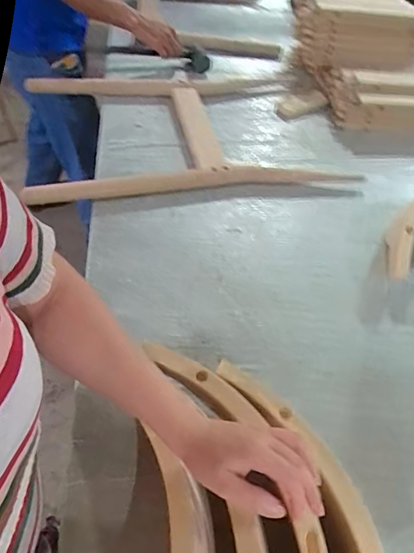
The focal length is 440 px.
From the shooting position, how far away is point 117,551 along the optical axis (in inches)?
18.99

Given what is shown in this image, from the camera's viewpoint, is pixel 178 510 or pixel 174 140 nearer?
pixel 178 510

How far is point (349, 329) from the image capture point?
27.47 inches

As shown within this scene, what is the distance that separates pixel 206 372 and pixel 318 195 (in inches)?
20.13

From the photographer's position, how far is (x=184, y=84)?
1026 mm

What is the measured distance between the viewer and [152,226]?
79.3 cm

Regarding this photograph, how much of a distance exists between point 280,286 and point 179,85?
0.580 m

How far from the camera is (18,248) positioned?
34.6 centimetres

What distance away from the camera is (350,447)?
0.585m

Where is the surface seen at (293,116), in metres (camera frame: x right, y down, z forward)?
(0.207, -0.382, 1.042)

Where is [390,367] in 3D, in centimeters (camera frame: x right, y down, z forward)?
(28.2, 13.9, 66.9)

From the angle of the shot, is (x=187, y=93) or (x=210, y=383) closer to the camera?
(x=210, y=383)

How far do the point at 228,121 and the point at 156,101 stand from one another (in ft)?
0.584

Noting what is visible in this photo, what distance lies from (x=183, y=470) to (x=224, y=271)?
14.23 inches

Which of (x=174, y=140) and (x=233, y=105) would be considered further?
(x=233, y=105)

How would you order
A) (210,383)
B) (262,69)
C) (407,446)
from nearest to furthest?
1. (210,383)
2. (407,446)
3. (262,69)

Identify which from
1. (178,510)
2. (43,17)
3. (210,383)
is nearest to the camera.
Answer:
(178,510)

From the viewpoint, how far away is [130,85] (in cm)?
105.8

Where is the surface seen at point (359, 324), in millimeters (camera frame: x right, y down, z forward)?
(246, 78, 703)

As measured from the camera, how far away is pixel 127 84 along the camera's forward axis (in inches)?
41.88

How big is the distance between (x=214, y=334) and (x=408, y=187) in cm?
60.6

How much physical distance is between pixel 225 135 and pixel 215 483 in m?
0.777

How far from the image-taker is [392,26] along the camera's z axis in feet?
3.554
